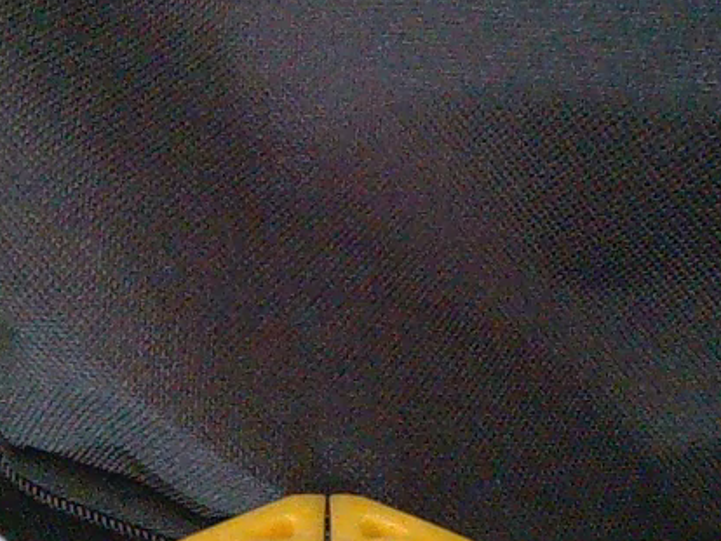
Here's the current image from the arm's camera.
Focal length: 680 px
- depth at the spot at <255, 187>: 4.5 in
- depth at the spot at <396, 540>: 3.0 in
- depth at the spot at <147, 213>: 4.5 in
- depth at the spot at <33, 87>: 4.4 in
- depth at the spot at <122, 166>: 4.5 in
- depth at the spot at <237, 520>: 3.1 in
- 3D distance between the spot at <33, 87> and the spot at <342, 540>: 3.4 in
- distance camera to the spot at <342, 540>: 3.0 in
